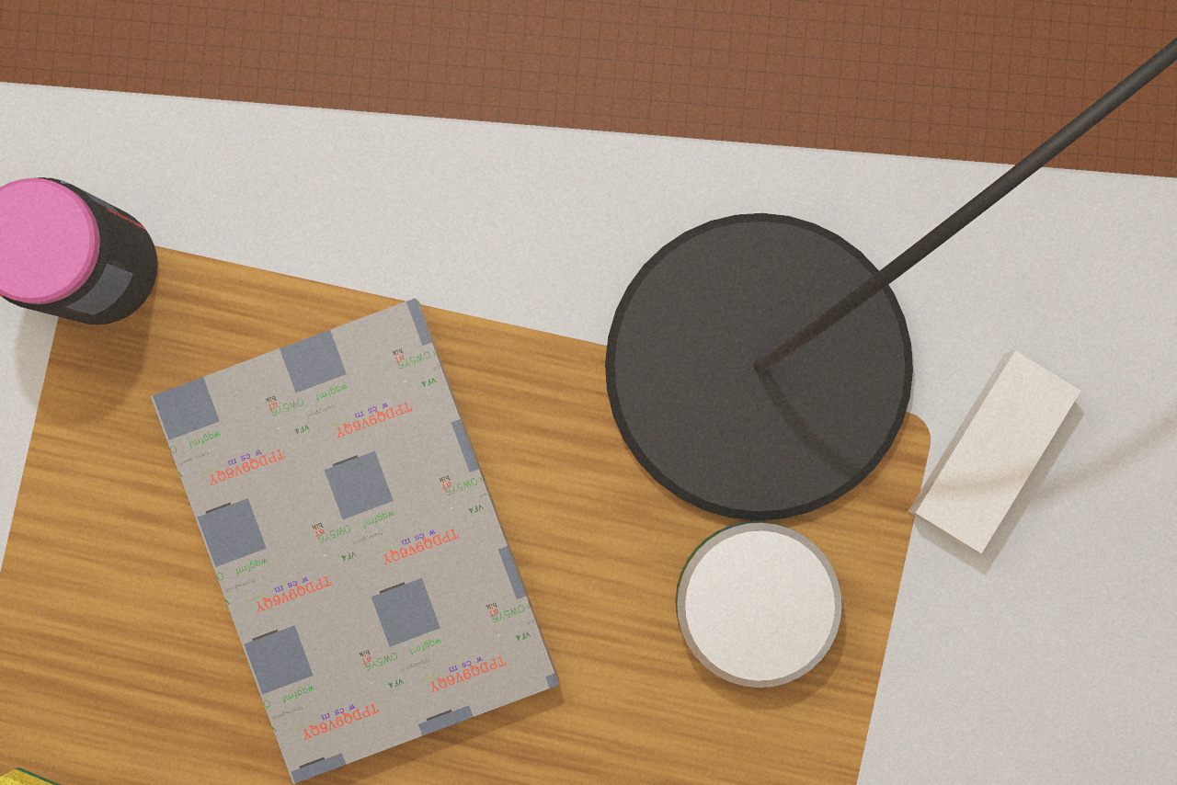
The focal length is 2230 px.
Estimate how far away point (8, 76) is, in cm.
199.9
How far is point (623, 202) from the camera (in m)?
1.19
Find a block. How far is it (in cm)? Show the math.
Pixel: (994, 450)
Edges: (943, 533), (1044, 369)
Span in pixels = √((1044 − 943)² + (533 − 369)²) = 193 px
Actual span ≈ 10.0 cm
Depth = focal length × actual span / span in pixels = 2230 × 10.0 / 193 = 115.5 cm
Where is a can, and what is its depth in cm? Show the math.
Pixel: (758, 604)
Edges: (683, 567), (833, 642)
Span in pixels = √((833 − 683)² + (642 − 567)²) = 168 px
Actual span ≈ 8.6 cm
Depth = focal length × actual span / span in pixels = 2230 × 8.6 / 168 = 114.2 cm
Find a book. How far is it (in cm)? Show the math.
Pixel: (355, 540)
Edges: (283, 346), (427, 733)
Span in pixels = √((427 − 283)² + (733 − 346)²) = 413 px
Actual span ≈ 21.4 cm
Depth = focal length × actual span / span in pixels = 2230 × 21.4 / 413 = 115.5 cm
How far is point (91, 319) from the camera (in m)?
1.15
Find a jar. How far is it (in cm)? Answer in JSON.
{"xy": [72, 253], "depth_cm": 104.5}
